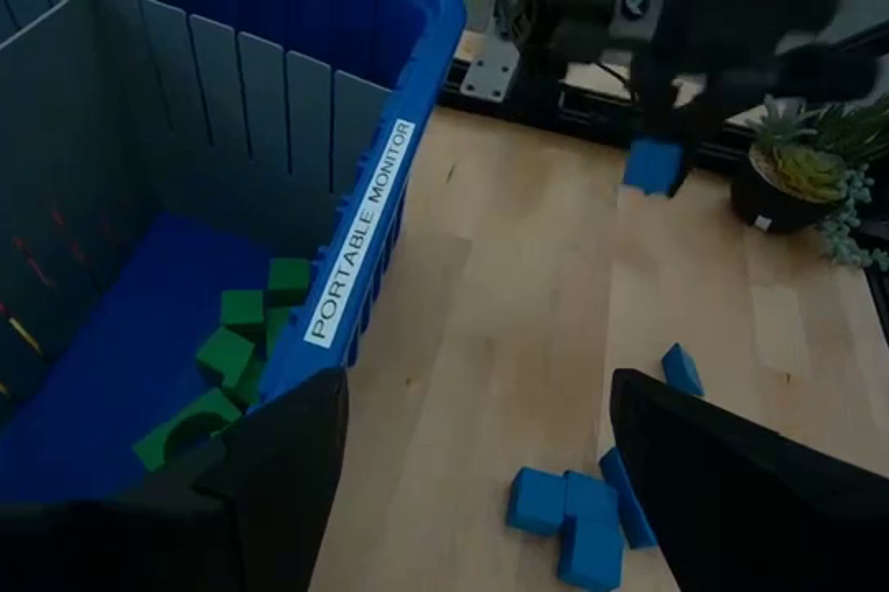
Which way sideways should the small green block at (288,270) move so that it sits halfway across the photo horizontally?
right
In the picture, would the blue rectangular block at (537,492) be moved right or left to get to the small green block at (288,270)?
left
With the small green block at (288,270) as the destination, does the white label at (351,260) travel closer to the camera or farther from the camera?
farther
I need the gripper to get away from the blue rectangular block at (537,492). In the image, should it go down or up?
up
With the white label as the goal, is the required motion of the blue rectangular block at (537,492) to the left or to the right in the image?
left
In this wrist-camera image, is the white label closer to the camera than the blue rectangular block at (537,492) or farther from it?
closer
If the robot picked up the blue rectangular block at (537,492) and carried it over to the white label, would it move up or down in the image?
up
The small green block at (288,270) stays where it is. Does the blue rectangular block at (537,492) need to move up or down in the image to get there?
up
